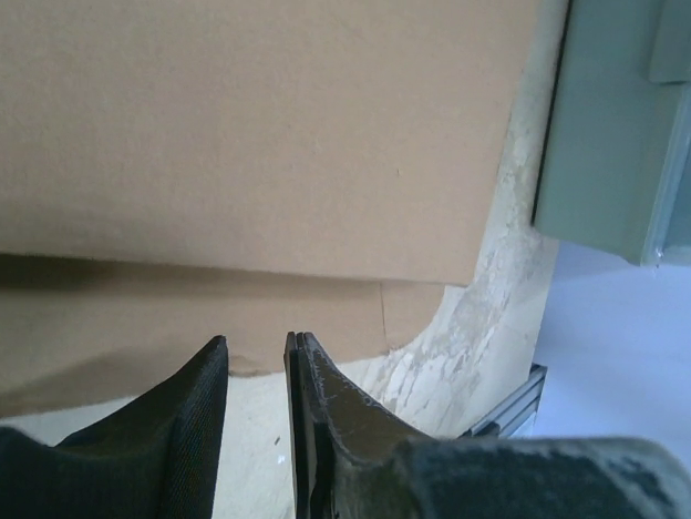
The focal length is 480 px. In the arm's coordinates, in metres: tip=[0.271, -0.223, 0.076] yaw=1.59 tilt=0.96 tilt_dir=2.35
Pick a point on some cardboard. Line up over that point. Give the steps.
Cardboard: at (228, 130)
Spot straight below the gripper: (168, 300)
Offset right in the image ≈ -0.013 m (as if seen from straight overhead; perspective puts the point's pixel right of the landing spot)
Offset up in the image ≈ 0.062 m
Image right, in the arm's axes = (cos(yaw), sin(yaw)) = (cos(1.59), sin(1.59)) = (-0.019, 1.000)
Image up, in the arm's axes = (-sin(yaw), cos(yaw)) = (-1.000, -0.019)
Move = offset right · image right + offset up · image up = -0.013 · (-0.019, 1.000) + 0.062 · (-1.000, -0.019) = (-0.062, -0.014) m
Goal = tip + move = (0.271, -0.223) + (-0.062, -0.014) = (0.209, -0.237) m
Distance to move = √((-0.062)² + (-0.014)²) = 0.064 m
Lined up before moving (within 0.02 m)? 0.064 ≥ 0.02, so no
